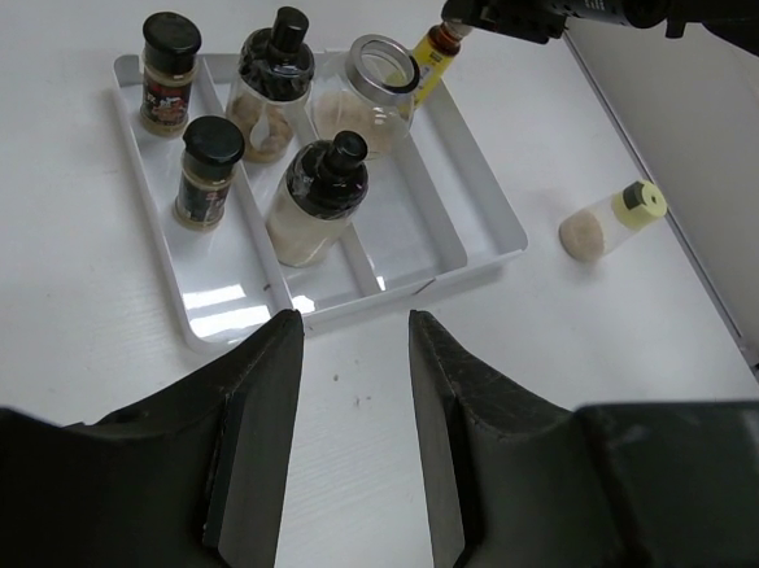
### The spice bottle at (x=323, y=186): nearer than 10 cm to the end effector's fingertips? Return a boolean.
False

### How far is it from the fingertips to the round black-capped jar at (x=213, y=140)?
24.2 cm, roughly.

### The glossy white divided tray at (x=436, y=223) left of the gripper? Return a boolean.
False

